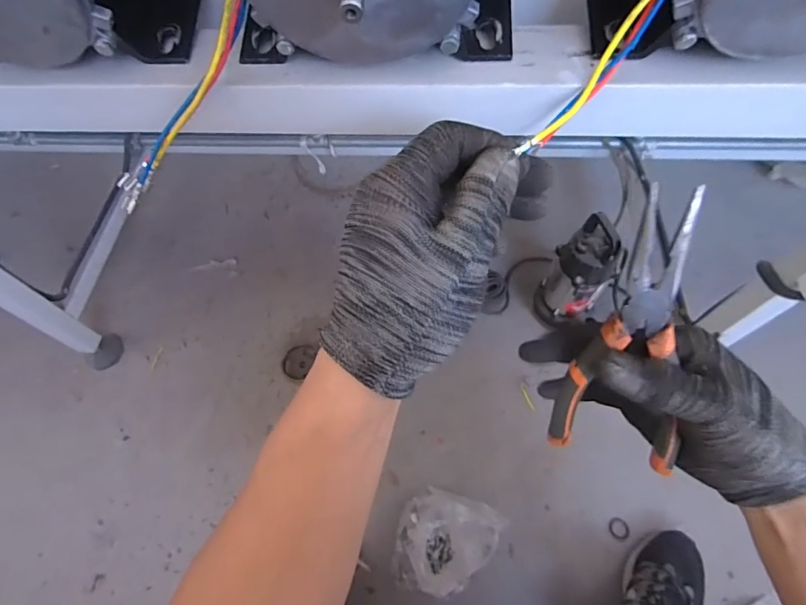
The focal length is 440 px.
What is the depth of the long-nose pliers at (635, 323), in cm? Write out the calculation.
Edge pixels: (696, 188), (666, 476)
Physical size across the line of sight ≈ 18.0 cm
Apparent size = √((696 − 666)² + (476 − 188)²) = 290 px
Depth = focal length × physical size ÷ apparent size = 440 × 18.0 ÷ 290 = 27.3 cm
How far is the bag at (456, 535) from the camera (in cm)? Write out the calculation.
Edge pixels: (461, 496), (428, 595)
Physical size across the line of sight ≈ 17.0 cm
Apparent size = √((461 − 428)² + (595 − 496)²) = 104 px
Depth = focal length × physical size ÷ apparent size = 440 × 17.0 ÷ 104 = 71.9 cm
